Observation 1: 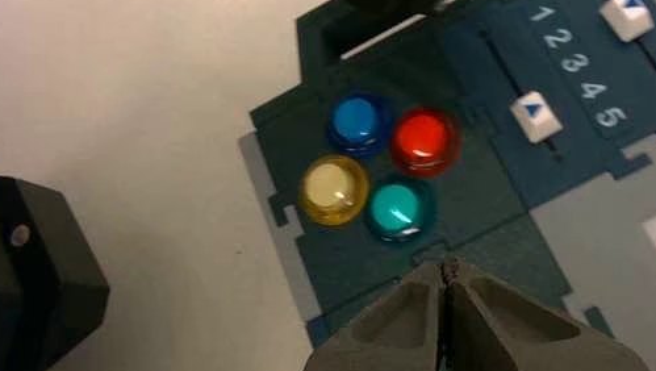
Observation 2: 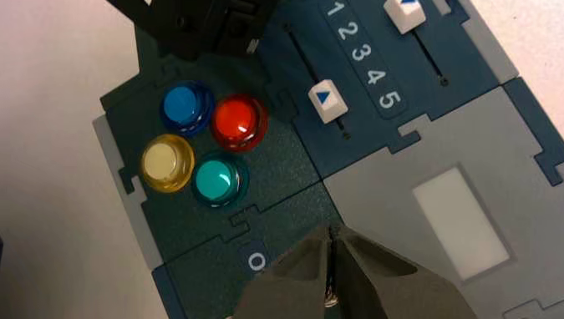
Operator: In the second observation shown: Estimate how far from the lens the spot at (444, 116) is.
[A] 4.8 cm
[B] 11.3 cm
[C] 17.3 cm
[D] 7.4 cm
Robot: C
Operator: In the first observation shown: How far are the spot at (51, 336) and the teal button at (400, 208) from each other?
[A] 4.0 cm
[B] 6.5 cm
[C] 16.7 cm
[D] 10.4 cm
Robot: C
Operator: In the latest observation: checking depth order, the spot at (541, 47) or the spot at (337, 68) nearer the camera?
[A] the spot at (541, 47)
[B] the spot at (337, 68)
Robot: B
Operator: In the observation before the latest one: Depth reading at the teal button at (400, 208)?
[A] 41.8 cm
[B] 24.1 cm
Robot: B
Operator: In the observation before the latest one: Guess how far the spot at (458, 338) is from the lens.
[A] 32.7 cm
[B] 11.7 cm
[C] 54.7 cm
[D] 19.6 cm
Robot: B
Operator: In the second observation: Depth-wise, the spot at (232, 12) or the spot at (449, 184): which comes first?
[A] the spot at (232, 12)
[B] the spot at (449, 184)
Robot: A
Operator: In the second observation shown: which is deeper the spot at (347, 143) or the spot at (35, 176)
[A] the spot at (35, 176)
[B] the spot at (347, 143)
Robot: A
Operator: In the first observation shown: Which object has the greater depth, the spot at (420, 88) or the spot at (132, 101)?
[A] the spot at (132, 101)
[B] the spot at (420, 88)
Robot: A
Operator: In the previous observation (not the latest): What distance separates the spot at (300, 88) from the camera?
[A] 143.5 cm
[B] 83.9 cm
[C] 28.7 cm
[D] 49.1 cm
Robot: C
